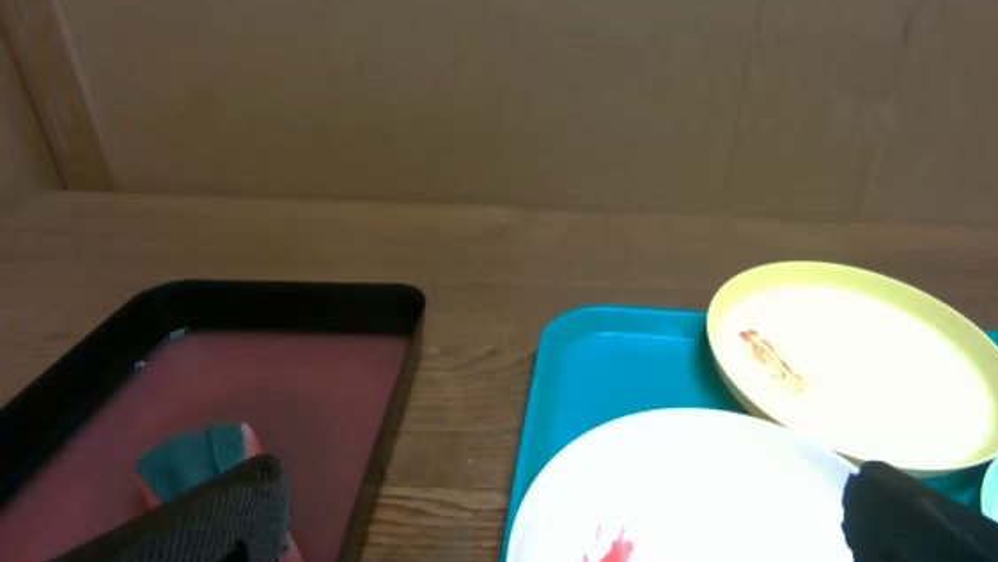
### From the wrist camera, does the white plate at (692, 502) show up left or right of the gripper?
right

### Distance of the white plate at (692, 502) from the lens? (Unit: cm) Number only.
28.6

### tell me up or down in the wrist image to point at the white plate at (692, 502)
down

